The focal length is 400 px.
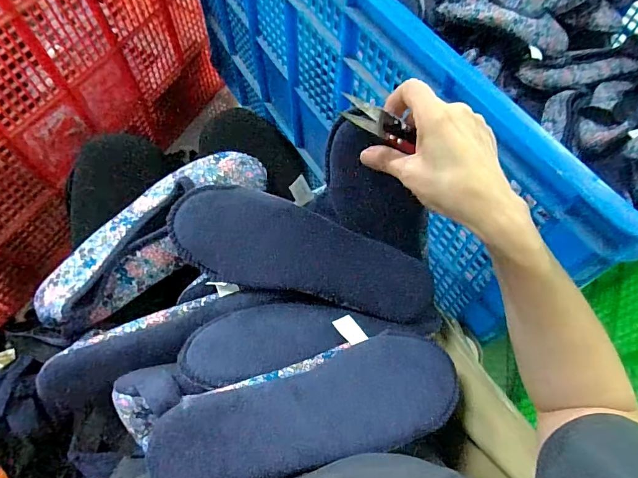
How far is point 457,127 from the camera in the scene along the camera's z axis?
28.1 cm

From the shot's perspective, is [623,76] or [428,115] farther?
[623,76]

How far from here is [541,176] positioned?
32.8 cm

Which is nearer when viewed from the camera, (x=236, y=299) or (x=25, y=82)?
(x=236, y=299)

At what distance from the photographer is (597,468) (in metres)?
0.22

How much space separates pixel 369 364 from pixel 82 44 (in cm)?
84.4

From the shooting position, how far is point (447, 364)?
1.206 feet

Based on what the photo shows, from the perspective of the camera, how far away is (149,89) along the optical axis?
101.7 centimetres

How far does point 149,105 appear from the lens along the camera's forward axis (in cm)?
103.5

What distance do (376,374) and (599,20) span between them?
3.010ft

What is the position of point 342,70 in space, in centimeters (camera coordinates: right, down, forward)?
(3.2, -21.8, 53.9)

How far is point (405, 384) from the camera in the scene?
0.34 meters

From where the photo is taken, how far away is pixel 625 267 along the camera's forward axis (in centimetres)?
63.6

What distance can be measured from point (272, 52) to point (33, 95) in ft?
1.45

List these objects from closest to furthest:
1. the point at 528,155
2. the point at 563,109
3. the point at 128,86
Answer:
the point at 528,155 < the point at 563,109 < the point at 128,86

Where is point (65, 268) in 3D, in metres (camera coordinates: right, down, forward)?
(-0.244, 0.031, 0.402)

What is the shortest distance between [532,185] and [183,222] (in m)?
0.32

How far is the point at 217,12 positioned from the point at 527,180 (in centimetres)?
82.6

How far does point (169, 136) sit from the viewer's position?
113.5cm

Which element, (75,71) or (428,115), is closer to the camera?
(428,115)

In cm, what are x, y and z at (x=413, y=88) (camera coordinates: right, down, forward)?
(7.2, -11.2, 30.5)

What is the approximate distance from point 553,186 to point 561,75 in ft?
1.95

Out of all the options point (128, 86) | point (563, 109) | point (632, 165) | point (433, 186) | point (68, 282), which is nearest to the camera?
point (433, 186)
